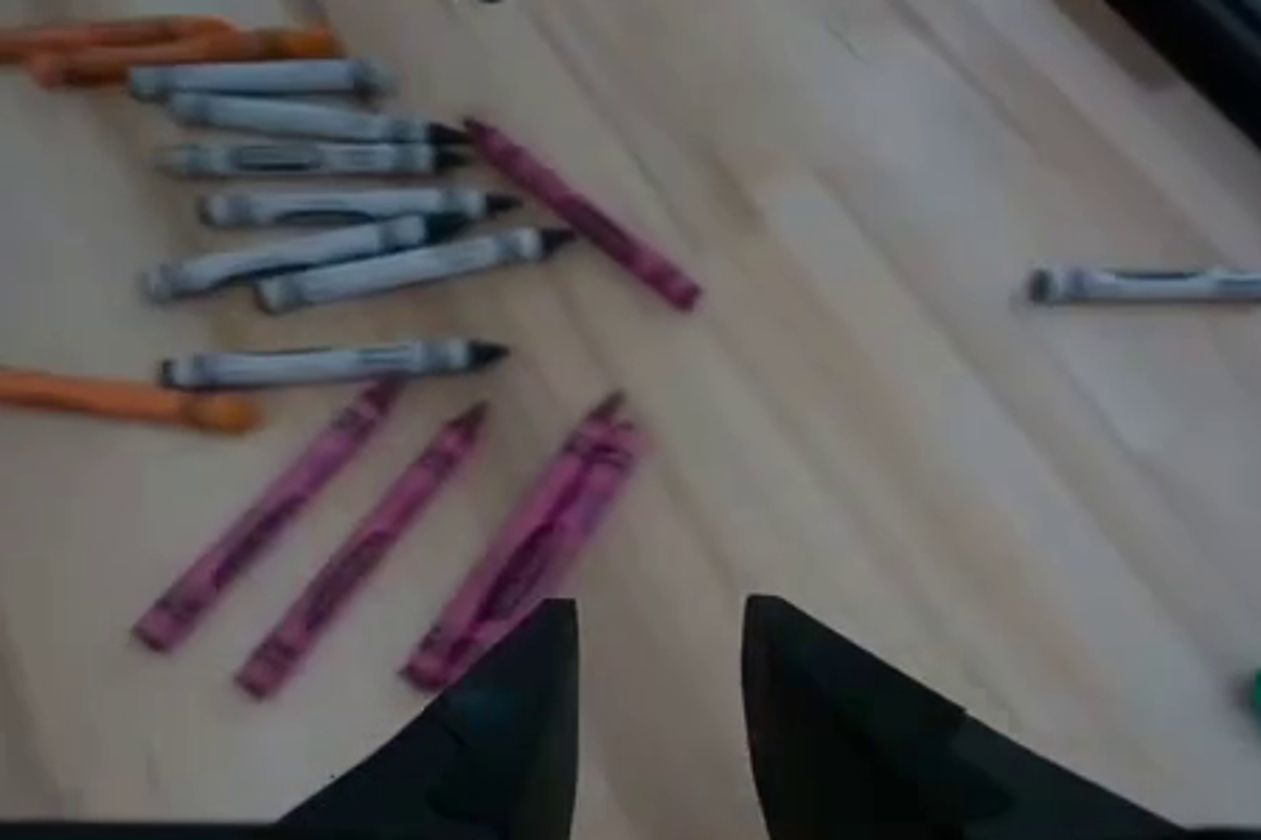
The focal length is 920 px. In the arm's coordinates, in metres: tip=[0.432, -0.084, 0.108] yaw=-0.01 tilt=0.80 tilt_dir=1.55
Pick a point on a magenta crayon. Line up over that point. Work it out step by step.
Magenta crayon: pixel (256, 532)
Going straight down, the gripper lands at: (607, 765)
Error right in the image ≈ -0.087 m
Error up in the image ≈ 0.054 m
Image right, in the arm's axes = (cos(yaw), sin(yaw)) = (cos(-0.01), sin(-0.01)) = (1.000, -0.010)
Image up, in the arm's axes = (-sin(yaw), cos(yaw)) = (0.010, 1.000)
Move = error right × image right + error up × image up = -0.087 × (1.000, -0.010) + 0.054 × (0.010, 1.000) = (-0.086, 0.055) m
Goal = tip + move = (0.432, -0.084) + (-0.086, 0.055) = (0.346, -0.029) m
Distance to move = √((-0.086)² + 0.055²) = 0.102 m
Lined up before moving (within 0.02 m)? 0.102 ≥ 0.02, so no
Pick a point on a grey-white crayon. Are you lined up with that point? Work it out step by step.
Grey-white crayon: pixel (299, 290)
Going straight down, the gripper lands at: (607, 765)
Error right in the image ≈ -0.085 m
Error up in the image ≈ 0.124 m
Image right, in the arm's axes = (cos(yaw), sin(yaw)) = (cos(-0.01), sin(-0.01)) = (1.000, -0.010)
Image up, in the arm's axes = (-sin(yaw), cos(yaw)) = (0.010, 1.000)
Move = error right × image right + error up × image up = -0.085 × (1.000, -0.010) + 0.124 × (0.010, 1.000) = (-0.084, 0.125) m
Goal = tip + move = (0.432, -0.084) + (-0.084, 0.125) = (0.348, 0.041) m
Distance to move = √((-0.084)² + 0.125²) = 0.151 m
Lined up (within 0.02 m)? 0.151 ≥ 0.02, so no
